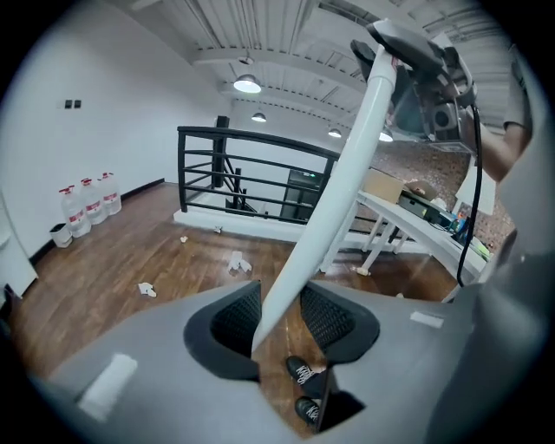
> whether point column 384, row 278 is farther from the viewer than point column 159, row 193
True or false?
False.
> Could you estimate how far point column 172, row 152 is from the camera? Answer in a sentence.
The distance from the camera to point column 172, row 152 is 219.9 cm.
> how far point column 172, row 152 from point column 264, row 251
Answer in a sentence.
The distance from point column 172, row 152 to point column 264, row 251 is 295.2 cm.
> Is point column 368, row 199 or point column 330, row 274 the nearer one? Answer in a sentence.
Looking at point column 368, row 199 and point column 330, row 274, the camera sits closer to point column 368, row 199.
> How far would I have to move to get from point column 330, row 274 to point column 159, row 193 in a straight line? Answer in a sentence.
As the crow flies, point column 330, row 274 to point column 159, row 193 is 273.7 cm.
